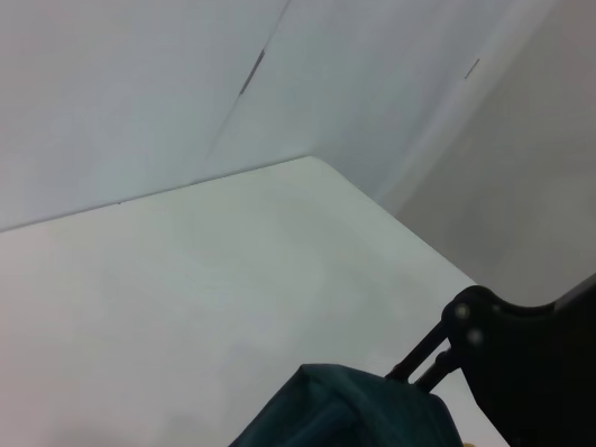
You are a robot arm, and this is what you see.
Q1. By how much does the camera's distance to pixel (406, 162) exceed its distance to pixel (113, 52)?
A) 1501 millimeters
B) 3387 millimeters
C) 999 millimeters
D) 2254 millimeters
A1. C

Q2. Can you tell how far pixel (190, 88) is from the camera?
A) 1609 millimeters
B) 1116 millimeters
C) 774 millimeters
D) 537 millimeters
A2. D

Q3. Where along the depth axis is pixel (144, 102), counting from the camera?
A) 241 millimeters
B) 500 millimeters
A3. B

Q4. Need the farther of pixel (73, 263) and pixel (367, 124) from the camera.
A) pixel (367, 124)
B) pixel (73, 263)
A4. A

Q5. What's the distance from my viewpoint to pixel (62, 373)?
A) 835 millimeters
B) 409 millimeters
C) 1707 millimeters
D) 3487 millimeters
A5. B

Q6. Between pixel (144, 102) and pixel (367, 124), how far is it?
A) 328 millimeters
B) 545 millimeters
A6. B

Q7. Say how far pixel (406, 162) is from pixel (113, 52).
A) 1056 millimeters
B) 1649 millimeters
A7. A

